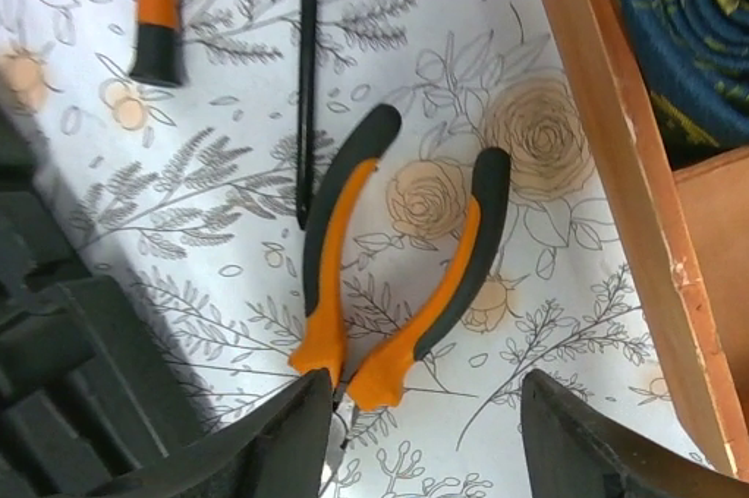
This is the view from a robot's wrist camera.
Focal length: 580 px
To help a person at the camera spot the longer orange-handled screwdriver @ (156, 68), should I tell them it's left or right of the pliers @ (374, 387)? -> Left
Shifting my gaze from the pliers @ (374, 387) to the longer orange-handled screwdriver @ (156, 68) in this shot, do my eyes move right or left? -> Left
